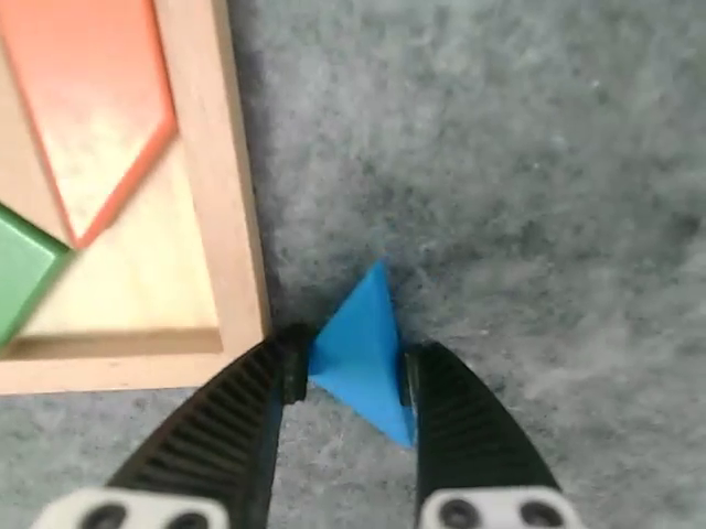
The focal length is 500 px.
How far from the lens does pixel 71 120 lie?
0.314 ft

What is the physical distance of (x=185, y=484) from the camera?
0.080 metres

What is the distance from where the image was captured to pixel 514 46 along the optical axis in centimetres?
9.3

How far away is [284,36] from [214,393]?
0.070m

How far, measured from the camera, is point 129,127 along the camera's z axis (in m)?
0.096

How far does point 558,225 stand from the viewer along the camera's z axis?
0.359ft

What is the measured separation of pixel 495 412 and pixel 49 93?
0.338ft

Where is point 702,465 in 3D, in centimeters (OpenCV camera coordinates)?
(10.1, 5.9, 14.2)

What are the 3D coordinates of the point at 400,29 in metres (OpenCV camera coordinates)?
(0.010, -0.042, 0.093)

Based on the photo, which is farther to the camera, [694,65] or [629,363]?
[629,363]

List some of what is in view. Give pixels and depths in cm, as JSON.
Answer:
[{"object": "light blue triangle", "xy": [364, 345], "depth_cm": 11.3}]

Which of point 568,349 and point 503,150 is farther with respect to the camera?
point 568,349

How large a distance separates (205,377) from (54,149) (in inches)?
2.42

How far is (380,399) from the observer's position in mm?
118

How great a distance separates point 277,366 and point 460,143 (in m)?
0.060

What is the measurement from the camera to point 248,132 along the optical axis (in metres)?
0.102

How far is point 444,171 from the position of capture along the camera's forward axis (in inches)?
4.13
